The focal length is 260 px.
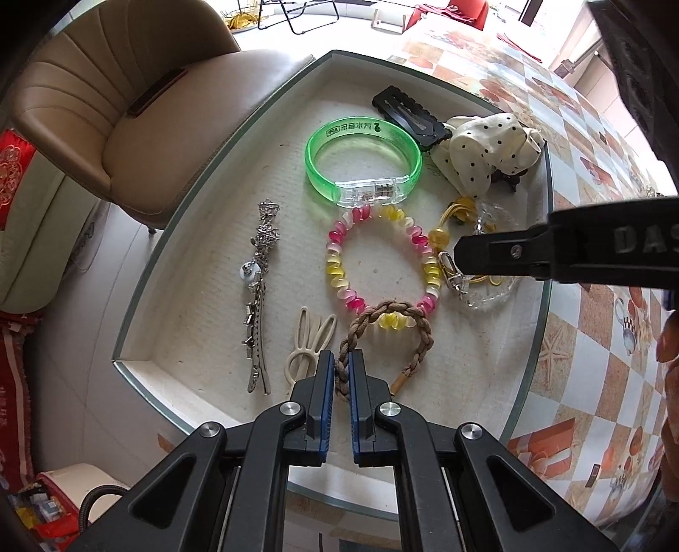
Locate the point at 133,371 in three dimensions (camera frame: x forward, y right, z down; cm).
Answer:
(10.9, -11.9, 4.6)

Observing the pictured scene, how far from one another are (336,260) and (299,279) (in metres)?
0.02

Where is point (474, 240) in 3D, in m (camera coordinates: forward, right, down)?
(0.110, 0.061, -0.023)

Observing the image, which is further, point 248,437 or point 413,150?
point 413,150

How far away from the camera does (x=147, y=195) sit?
30.4 centimetres

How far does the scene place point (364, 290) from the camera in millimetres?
147

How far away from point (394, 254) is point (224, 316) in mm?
106

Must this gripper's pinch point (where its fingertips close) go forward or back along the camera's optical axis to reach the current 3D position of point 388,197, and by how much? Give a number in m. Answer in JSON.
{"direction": "forward", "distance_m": 0.020}

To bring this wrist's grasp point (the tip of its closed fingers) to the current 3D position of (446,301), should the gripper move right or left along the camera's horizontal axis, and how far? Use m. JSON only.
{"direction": "right", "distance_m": 0.062}

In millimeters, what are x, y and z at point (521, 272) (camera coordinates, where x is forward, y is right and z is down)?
(93, 76, -7)

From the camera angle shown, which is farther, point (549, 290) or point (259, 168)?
point (259, 168)

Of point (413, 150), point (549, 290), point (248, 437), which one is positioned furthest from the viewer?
point (413, 150)

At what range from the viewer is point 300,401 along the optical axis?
8.8 centimetres

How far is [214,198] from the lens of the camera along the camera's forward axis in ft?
0.47

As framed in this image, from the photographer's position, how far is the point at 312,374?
13.5cm

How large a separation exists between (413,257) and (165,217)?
0.36 meters

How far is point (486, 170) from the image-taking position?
5.65 inches

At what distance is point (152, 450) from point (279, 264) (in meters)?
0.96

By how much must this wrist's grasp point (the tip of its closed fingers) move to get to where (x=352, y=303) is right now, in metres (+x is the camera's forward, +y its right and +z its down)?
(0.009, 0.006, -0.028)

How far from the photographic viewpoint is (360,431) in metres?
0.07

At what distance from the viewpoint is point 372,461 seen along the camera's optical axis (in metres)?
0.07

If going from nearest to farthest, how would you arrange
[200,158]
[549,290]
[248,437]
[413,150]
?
[248,437], [549,290], [413,150], [200,158]

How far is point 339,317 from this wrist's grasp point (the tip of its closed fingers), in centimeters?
2.4

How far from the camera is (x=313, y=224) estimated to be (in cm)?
15.5

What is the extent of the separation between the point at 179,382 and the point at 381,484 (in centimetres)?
13.8

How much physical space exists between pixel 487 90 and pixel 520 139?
0.18 meters

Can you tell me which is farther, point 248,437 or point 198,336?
point 198,336
